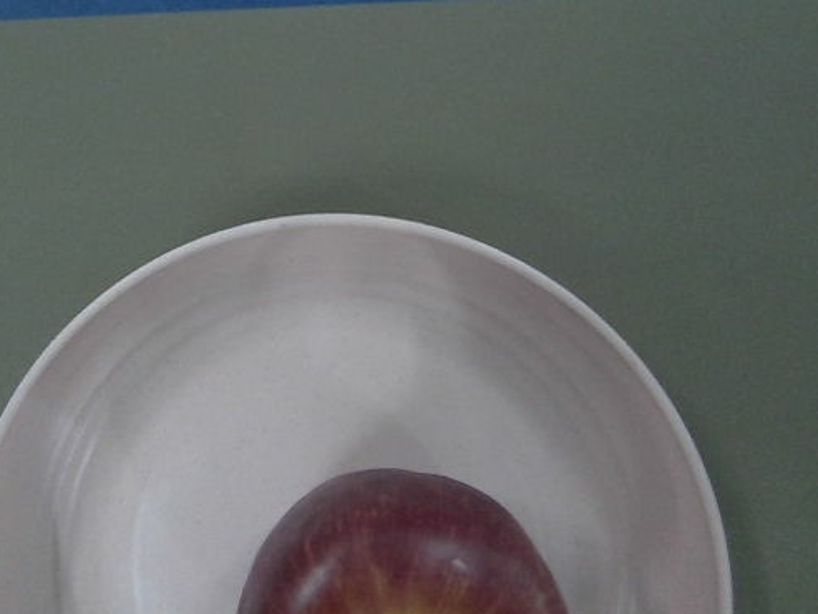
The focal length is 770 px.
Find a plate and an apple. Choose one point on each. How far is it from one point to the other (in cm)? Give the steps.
Plate: pixel (289, 352), depth ~ 22.4 cm
Apple: pixel (392, 565), depth ~ 15.5 cm
Difference in the image plane ~ 4.1 cm
Depth difference = 22.4 - 15.5 = 6.9 cm
Straight-line distance = sqrt(difference in the image plane**2 + depth difference**2) = sqrt(4.1**2 + 6.9**2) = 8.0 cm
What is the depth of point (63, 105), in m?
0.24
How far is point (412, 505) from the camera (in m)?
0.17
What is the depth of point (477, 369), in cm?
21.9
